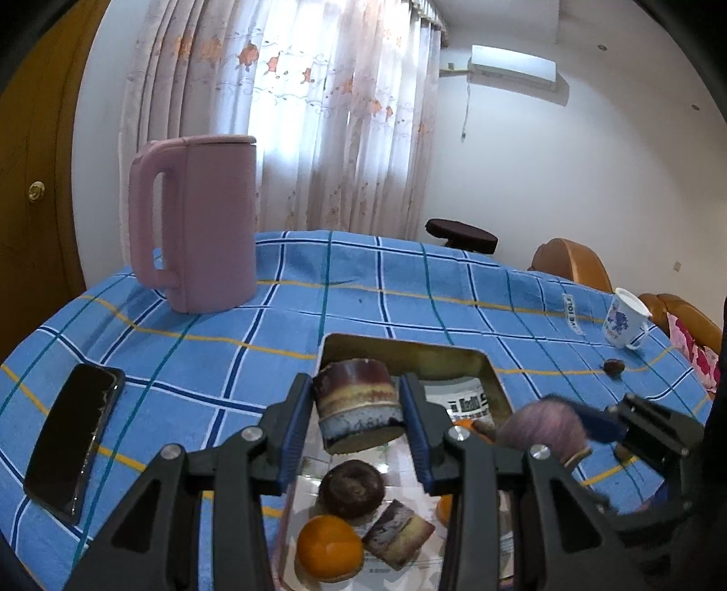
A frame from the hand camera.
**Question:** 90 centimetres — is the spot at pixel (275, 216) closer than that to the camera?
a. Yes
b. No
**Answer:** b

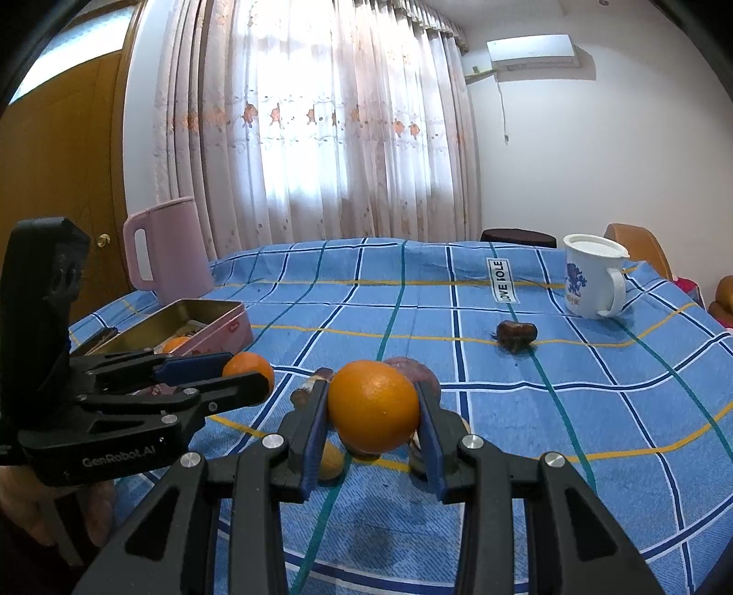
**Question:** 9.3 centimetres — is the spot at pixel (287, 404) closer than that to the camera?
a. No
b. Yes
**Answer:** a

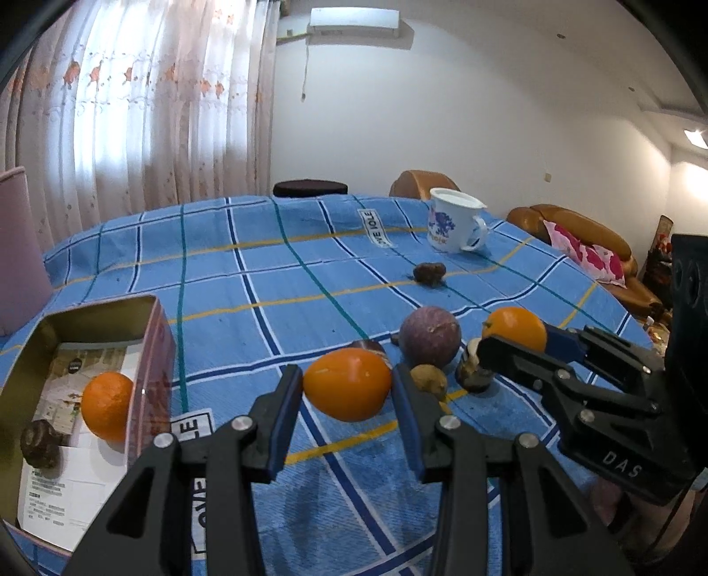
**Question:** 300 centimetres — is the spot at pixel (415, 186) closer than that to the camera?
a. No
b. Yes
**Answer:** b

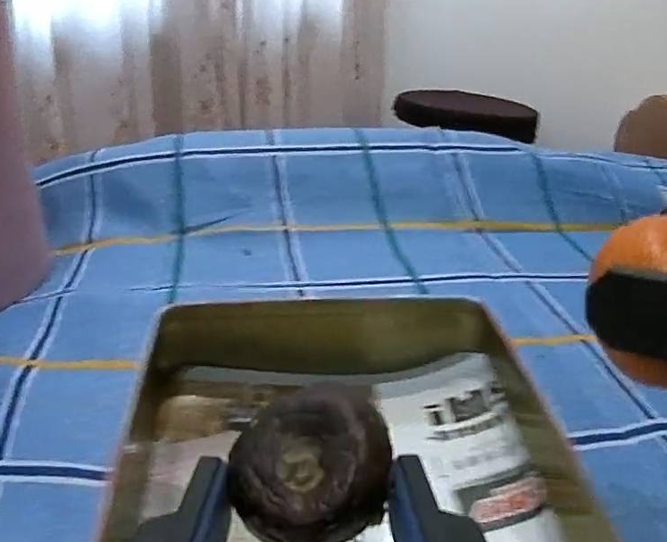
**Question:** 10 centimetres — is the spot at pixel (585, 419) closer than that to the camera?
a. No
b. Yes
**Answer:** a

